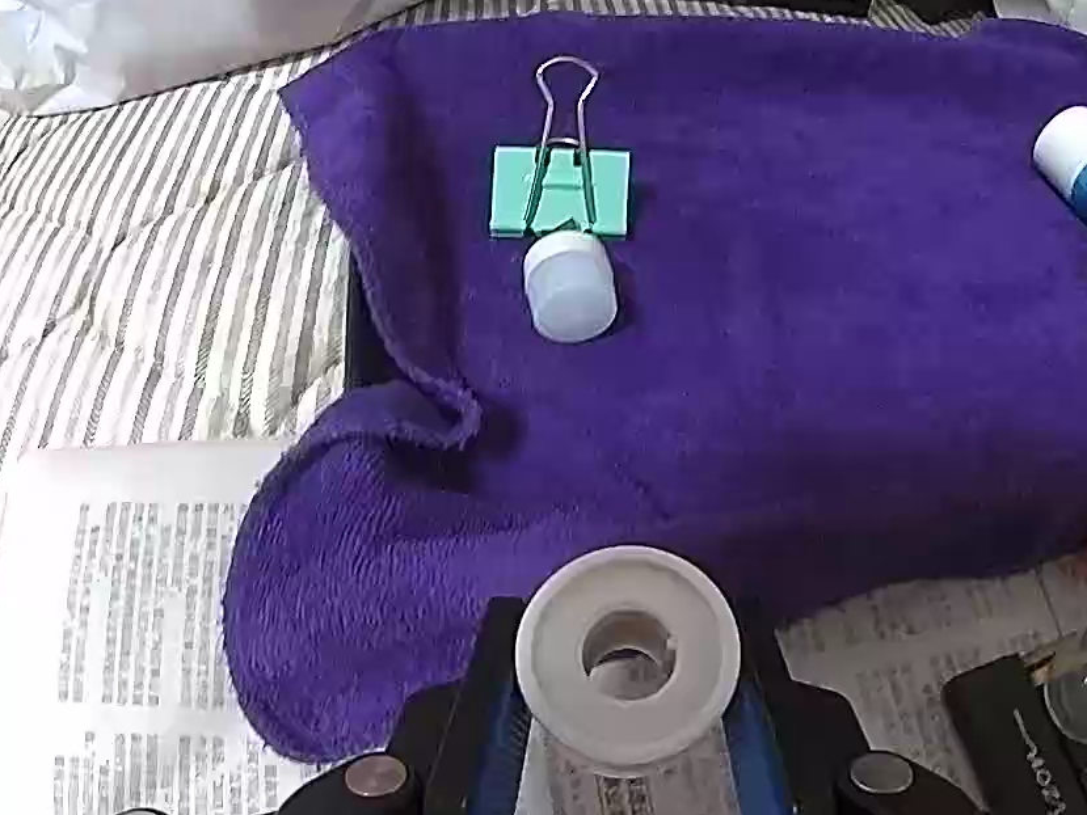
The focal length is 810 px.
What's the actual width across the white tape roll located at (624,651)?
Around 1.1 inches, I'd say.
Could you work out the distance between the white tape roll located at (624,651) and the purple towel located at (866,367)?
Around 5.6 inches.
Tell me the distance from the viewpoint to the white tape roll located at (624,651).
The depth is 4.2 inches.
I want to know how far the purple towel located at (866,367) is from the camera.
I'd estimate 8.7 inches.
